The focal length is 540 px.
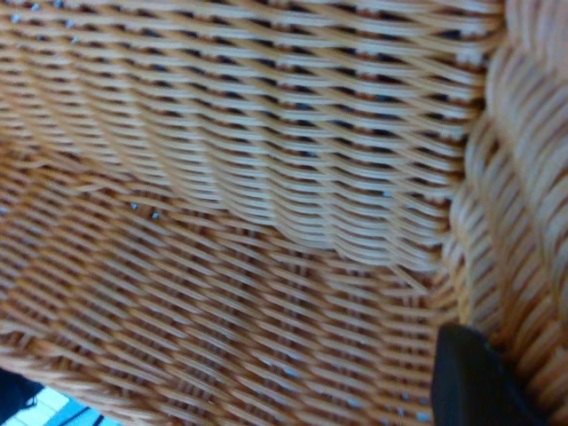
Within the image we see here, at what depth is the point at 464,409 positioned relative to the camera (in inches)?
3.56
